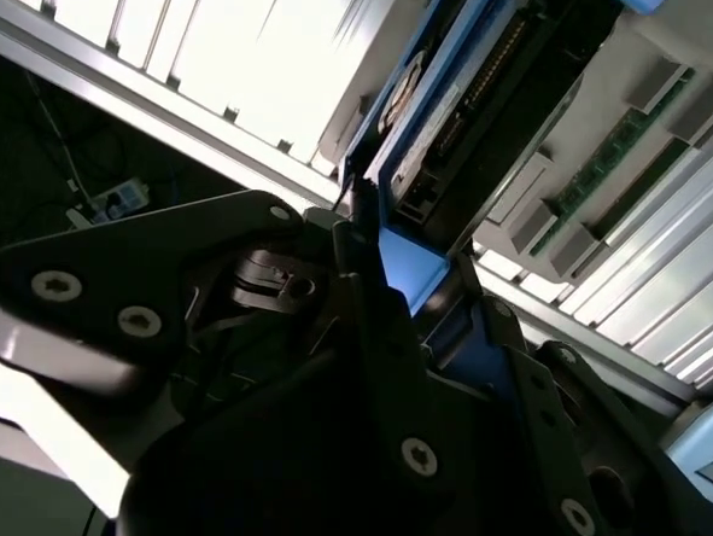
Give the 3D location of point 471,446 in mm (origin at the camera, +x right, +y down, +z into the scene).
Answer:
(20, 30, 81)

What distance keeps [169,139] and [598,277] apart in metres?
0.32

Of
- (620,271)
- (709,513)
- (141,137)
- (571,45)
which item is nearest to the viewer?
(709,513)

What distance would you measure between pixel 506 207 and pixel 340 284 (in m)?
0.24

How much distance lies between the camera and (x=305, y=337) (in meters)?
0.10

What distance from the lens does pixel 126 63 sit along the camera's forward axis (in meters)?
0.29

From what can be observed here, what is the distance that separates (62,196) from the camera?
121.9cm

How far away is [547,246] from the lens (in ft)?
1.10

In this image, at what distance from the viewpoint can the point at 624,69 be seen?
0.28 m

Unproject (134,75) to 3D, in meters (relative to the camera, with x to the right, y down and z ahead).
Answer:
(-0.139, -0.120, 0.295)

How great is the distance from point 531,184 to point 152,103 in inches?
9.85

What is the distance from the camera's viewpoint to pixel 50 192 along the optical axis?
3.983 ft

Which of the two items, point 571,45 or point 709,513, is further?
point 571,45

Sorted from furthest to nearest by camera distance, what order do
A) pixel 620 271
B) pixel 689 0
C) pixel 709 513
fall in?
pixel 620 271 → pixel 689 0 → pixel 709 513

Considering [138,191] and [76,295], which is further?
[138,191]

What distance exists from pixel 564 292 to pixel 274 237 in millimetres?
320

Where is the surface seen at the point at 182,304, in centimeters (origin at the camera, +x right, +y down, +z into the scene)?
(-2.8, 0.6, 7.6)

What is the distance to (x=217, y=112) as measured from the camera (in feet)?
1.01

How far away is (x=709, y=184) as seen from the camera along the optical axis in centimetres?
31.6

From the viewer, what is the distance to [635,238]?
0.34m

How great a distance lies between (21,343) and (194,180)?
1.20 meters

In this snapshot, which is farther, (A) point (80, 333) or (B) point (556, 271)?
(B) point (556, 271)

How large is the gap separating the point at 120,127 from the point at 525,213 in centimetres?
109.5
